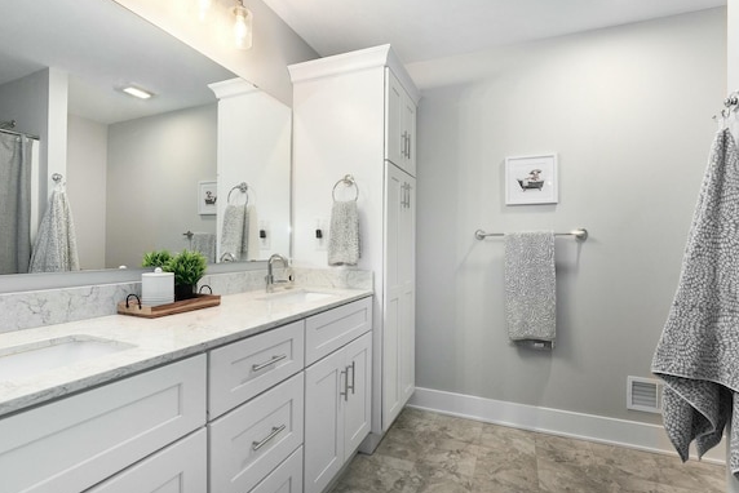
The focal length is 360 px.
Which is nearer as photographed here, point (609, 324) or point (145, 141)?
point (145, 141)

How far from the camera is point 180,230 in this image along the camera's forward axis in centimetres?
161

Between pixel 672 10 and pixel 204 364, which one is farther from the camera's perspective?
pixel 672 10

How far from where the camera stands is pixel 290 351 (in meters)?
1.29

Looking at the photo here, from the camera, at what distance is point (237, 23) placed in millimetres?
1784

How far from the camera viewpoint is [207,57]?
5.65 feet

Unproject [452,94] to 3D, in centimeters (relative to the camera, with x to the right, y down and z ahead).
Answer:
(58, -105, 253)

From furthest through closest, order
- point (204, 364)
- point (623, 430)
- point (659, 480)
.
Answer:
point (623, 430), point (659, 480), point (204, 364)

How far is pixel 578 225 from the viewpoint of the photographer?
2222 mm

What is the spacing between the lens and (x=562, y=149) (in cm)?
226

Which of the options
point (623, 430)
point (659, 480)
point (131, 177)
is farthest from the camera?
point (623, 430)

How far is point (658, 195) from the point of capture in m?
2.09

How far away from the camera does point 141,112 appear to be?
1.45 m

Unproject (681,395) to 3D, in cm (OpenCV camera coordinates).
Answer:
(80, 38, 93)

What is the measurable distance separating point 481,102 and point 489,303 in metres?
1.35

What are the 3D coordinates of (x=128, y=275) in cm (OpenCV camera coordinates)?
(-93, 11, 140)

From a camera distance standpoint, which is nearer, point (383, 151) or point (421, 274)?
point (383, 151)

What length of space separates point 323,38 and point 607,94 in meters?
1.80

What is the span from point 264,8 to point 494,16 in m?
1.32

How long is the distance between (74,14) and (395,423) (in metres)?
2.52

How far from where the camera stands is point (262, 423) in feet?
3.77

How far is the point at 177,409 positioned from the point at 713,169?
1.46 meters

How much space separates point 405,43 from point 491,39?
1.83ft
